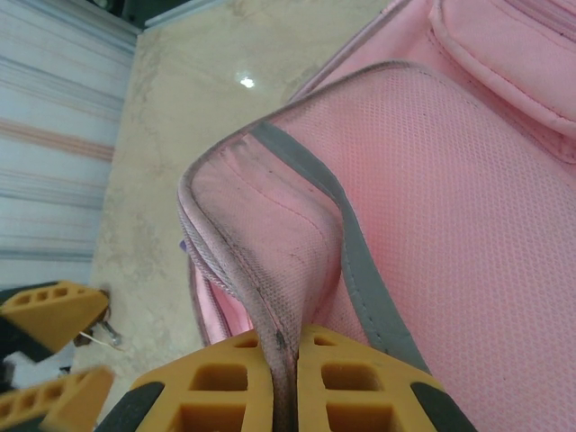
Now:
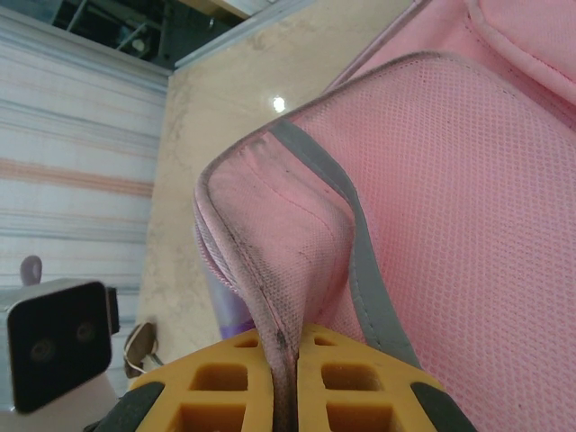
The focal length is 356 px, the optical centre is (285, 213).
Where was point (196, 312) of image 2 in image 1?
[154, 280]
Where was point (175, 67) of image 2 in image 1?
[146, 25]
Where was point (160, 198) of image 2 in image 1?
[121, 163]
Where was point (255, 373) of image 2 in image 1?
on the gripper
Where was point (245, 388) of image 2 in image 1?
on the gripper
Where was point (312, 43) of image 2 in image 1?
[294, 16]
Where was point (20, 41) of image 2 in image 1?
out of view
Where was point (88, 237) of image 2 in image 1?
[39, 197]
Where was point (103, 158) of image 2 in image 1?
[59, 115]
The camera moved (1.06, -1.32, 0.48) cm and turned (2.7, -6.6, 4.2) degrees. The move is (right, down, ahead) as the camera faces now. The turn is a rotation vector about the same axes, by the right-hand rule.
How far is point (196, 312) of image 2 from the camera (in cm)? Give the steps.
Same point in image 1: (154, 280)
Lens distortion: small
With the camera's turn undone = (154, 280) rotated by (-2.7, 6.6, -4.2) degrees = (203, 303)
Shift in y = 303 − 312 = -9 px, too small to triangulate
Estimated depth ≈ 54.6 cm
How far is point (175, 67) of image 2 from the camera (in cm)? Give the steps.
Same point in image 1: (146, 25)
Lens distortion: small
With the camera's turn undone = (146, 25) rotated by (-2.7, 6.6, -4.2) degrees = (182, 61)
Shift in x = 182 − 175 = 7 px, too small to triangulate
Estimated depth ≈ 72.9 cm
